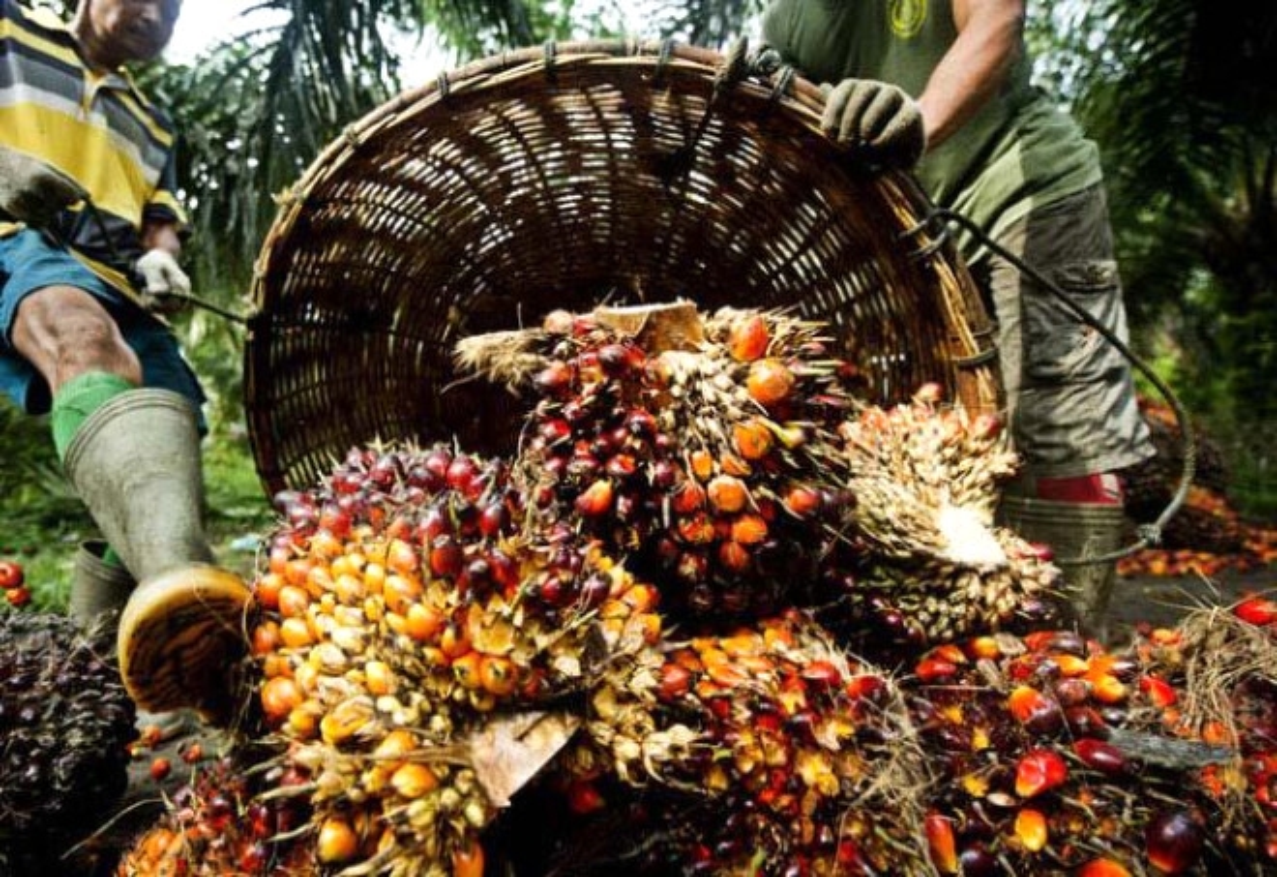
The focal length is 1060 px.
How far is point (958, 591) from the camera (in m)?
0.967
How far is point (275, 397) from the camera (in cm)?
119.4
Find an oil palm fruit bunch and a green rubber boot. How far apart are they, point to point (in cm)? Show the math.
Oil palm fruit bunch: pixel (683, 442), depth ≈ 90.2 cm
Green rubber boot: pixel (161, 552), depth ≈ 86.8 cm
Offset in the image plane ≈ 44.0 cm
Depth offset = 90.2 - 86.8 = 3.4 cm
Straight-line distance = √(offset in the image plane² + depth offset²) = √(44.0² + 3.4²) = 44.1 cm
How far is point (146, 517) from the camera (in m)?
0.896
